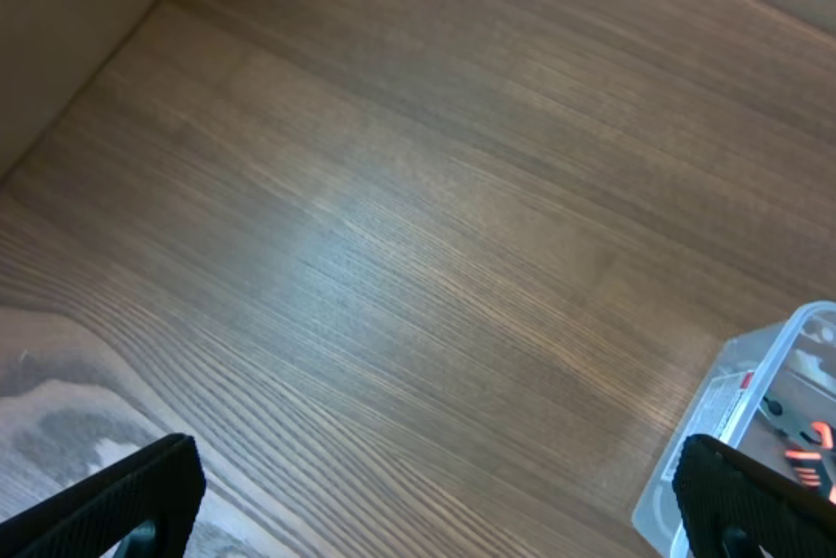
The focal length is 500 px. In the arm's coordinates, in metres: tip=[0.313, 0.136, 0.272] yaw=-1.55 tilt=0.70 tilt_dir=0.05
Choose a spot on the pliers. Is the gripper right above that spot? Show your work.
Pliers: pixel (812, 436)
Where the gripper would land: (450, 418)
Error right in the image ~ 0.264 m
Error up in the image ~ -0.012 m
Image right, in the arm's axes = (cos(yaw), sin(yaw)) = (cos(-1.55), sin(-1.55)) = (0.021, -1.000)
Image up, in the arm's axes = (-sin(yaw), cos(yaw)) = (1.000, 0.021)
Move = error right * image right + error up * image up = 0.264 * (0.021, -1.000) + (-0.012) * (1.000, 0.021) = (-0.006, -0.264) m
New position = tip + move = (0.313, 0.136) + (-0.006, -0.264) = (0.307, -0.128) m
Length of the move = sqrt((-0.006)**2 + (-0.264)**2) = 0.264 m
Lined up (within 0.02 m)? 0.264 >= 0.02, so no
